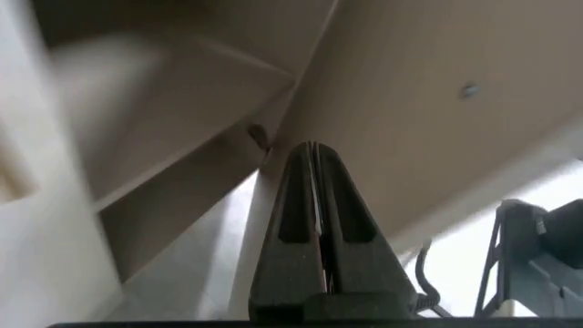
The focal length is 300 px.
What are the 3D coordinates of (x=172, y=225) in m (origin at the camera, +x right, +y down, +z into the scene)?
(-0.227, 0.113, 0.576)

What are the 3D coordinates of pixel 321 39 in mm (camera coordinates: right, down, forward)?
(49, -201, 469)

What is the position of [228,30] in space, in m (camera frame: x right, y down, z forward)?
(-0.111, -0.248, 0.539)

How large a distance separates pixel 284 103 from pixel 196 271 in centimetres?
41.7

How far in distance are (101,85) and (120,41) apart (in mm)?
98

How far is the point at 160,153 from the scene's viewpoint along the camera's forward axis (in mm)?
356

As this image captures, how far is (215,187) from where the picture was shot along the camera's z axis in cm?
65.2

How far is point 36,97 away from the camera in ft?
0.586

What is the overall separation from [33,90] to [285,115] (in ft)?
1.435

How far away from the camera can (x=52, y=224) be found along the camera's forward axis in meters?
0.262

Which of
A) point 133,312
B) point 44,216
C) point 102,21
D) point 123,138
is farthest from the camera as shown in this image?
point 133,312

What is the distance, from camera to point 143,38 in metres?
0.453

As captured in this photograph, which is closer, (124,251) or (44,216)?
(44,216)

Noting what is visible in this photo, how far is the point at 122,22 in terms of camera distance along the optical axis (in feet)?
1.510

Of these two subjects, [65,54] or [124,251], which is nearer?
[65,54]

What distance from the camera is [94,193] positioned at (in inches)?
11.83

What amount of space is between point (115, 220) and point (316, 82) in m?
0.435

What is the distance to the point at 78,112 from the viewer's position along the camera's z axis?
0.344 m

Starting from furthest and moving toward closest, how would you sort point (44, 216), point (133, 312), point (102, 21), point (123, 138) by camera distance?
point (133, 312)
point (102, 21)
point (123, 138)
point (44, 216)

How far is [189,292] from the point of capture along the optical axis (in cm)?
63.4

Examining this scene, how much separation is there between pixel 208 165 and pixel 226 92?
10.31 inches

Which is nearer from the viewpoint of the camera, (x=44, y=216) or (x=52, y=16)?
(x=44, y=216)

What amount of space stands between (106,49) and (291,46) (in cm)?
27.5
